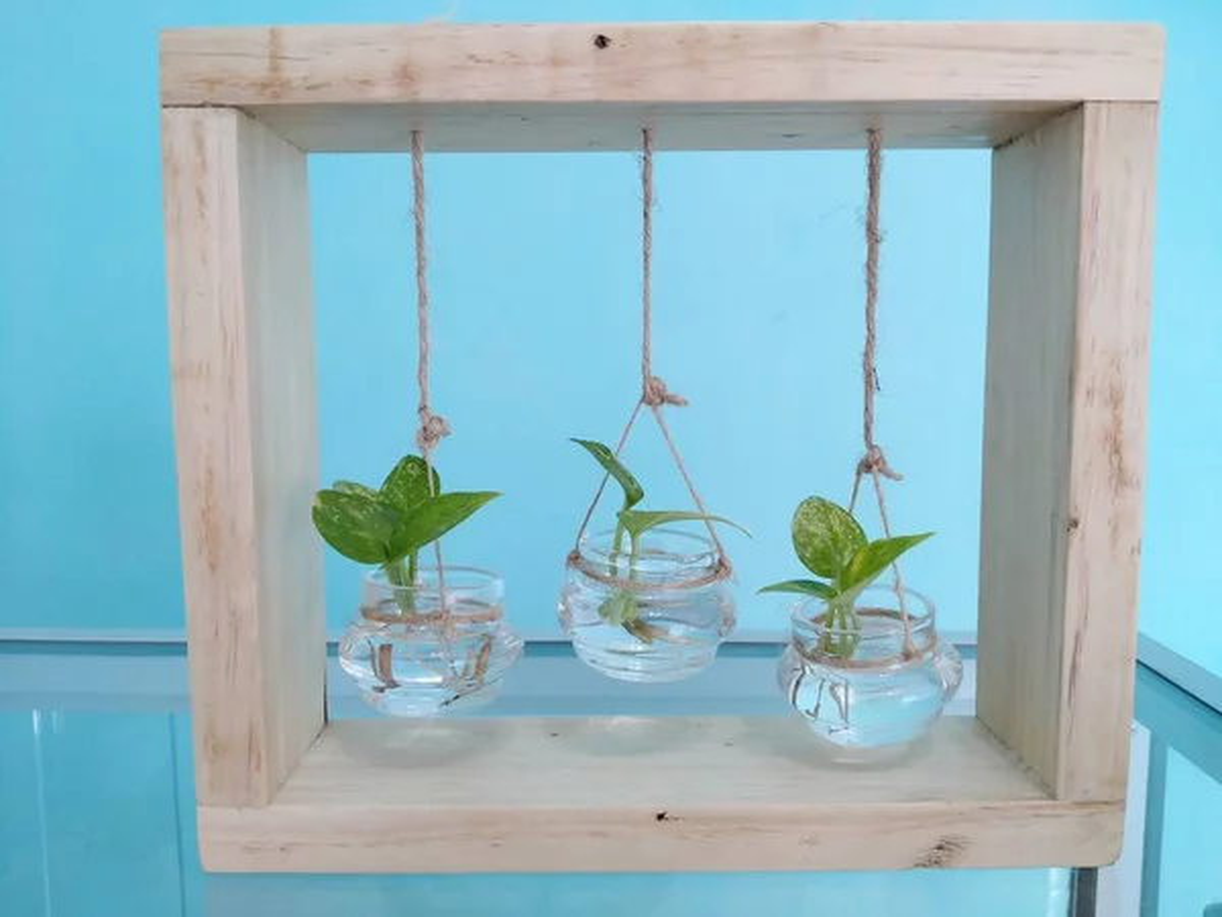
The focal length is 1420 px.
Give me the depth of the glass jar near 868,673. A rough figure will do.
Answer:
47 cm
Let me know the depth of the wooden frame. A rough figure will do.
Answer:
50 cm
Find the depth of the knotted twine near 870,369. A rough figure will do.
Answer:
48 cm
What's the z-distance of pixel 927,72 from the camera? A rough figure will do.
Answer:
44 cm
